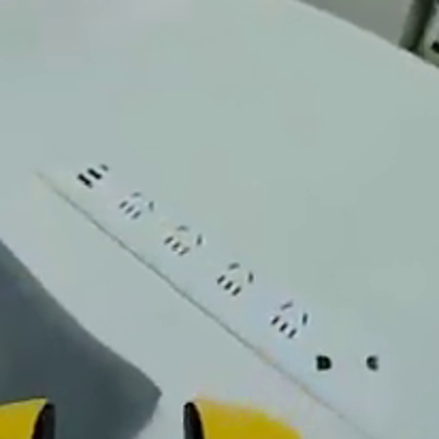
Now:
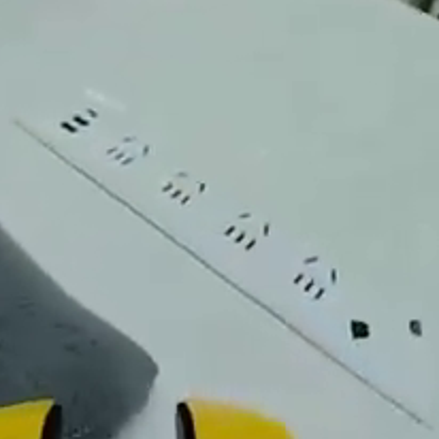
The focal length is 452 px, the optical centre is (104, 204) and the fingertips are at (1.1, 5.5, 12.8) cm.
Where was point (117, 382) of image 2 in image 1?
[127, 404]
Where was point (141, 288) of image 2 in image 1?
[148, 328]
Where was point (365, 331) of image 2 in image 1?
[328, 364]
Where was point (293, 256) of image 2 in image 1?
[272, 302]
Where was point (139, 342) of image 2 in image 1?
[145, 370]
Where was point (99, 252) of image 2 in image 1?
[113, 297]
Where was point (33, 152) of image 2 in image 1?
[54, 204]
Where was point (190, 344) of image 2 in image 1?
[188, 373]
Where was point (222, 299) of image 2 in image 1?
[214, 338]
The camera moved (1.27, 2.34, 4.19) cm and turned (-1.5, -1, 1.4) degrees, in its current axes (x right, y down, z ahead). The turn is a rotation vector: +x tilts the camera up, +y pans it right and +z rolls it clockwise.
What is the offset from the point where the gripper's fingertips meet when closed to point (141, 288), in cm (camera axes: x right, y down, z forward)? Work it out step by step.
Match in image 1: (148, 328)
Lens distortion: too large to triangulate
Depth by eye ≈ 19.7 cm
Right of the camera = (x - centre x) · depth / focal length = (141 - 104) · 19.7 / 452 = 1.6 cm
Down from the camera = (y - centre y) · depth / focal length = (288 - 204) · 19.7 / 452 = 3.7 cm
Offset = (right, down, depth) - fingertips = (1.6, 3.7, 19.7) - (1.1, 5.5, 12.8) = (0.5, -1.8, 6.9) cm
Between the fingers? no
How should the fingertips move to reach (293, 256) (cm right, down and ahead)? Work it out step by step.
Match in image 1: (272, 302)
Lens distortion: too large to triangulate
Depth by eye ≈ 20.8 cm
Right of the camera ≈ 9.3 cm
Down from the camera ≈ 2.6 cm
Offset = (right, down, depth) - fingertips = (9.3, 2.6, 20.8) - (1.1, 5.5, 12.8) = (8.2, -2.9, 8.0) cm
Between the fingers? no
